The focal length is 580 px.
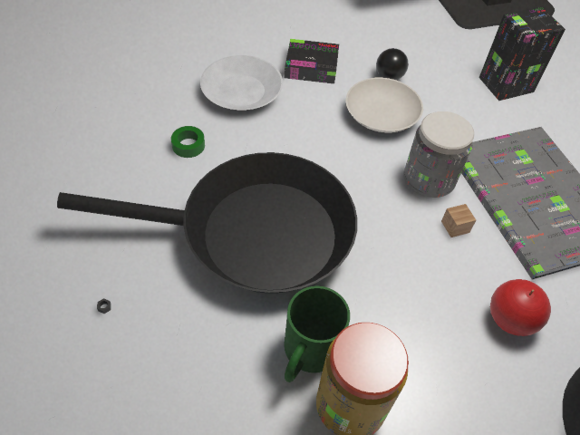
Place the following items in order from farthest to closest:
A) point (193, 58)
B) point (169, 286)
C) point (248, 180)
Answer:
point (193, 58)
point (248, 180)
point (169, 286)

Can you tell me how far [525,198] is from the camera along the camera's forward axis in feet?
2.91

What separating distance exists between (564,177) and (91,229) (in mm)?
721

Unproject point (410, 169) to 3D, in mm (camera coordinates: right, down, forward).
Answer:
(181, -72, 885)

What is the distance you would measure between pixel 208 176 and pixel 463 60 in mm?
565

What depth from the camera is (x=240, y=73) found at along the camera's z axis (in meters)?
1.04

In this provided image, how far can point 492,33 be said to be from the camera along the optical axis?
116.0 cm

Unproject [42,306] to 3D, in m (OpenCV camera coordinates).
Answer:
(-0.323, 0.116, 0.756)

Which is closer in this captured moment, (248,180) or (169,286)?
(169,286)

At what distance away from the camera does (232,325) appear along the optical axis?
75.4 centimetres

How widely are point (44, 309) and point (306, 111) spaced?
52.0cm

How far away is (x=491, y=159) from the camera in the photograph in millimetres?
933

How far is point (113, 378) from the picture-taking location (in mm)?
704

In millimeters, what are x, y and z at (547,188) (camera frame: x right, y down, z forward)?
(394, -44, 901)

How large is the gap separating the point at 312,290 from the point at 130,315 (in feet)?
0.80

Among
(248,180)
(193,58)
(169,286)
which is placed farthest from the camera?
(193,58)

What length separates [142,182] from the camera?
2.915ft

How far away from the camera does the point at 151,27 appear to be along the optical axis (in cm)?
111.8

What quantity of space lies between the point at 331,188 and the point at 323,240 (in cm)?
8.1

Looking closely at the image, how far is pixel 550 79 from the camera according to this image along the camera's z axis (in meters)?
1.08

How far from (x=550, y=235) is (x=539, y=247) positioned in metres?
0.03
